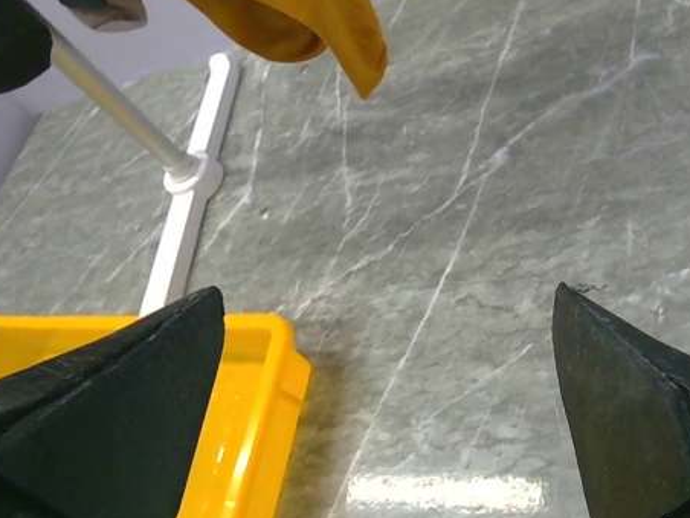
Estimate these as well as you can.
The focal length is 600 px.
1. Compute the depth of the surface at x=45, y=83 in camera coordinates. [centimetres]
The estimated depth of the surface at x=45, y=83 from the camera is 93.6 cm.
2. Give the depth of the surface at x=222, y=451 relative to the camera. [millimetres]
The distance between the lens and the surface at x=222, y=451 is 475 mm.
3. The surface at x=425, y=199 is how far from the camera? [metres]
In camera coordinates, the surface at x=425, y=199 has a depth of 0.502 m.
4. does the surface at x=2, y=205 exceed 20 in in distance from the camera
Yes
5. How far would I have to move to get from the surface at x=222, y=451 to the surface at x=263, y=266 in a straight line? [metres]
Taking depth into account, the surface at x=222, y=451 and the surface at x=263, y=266 are 0.164 m apart.
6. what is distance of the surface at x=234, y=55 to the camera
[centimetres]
Looking through the camera, the surface at x=234, y=55 is about 77.9 cm away.
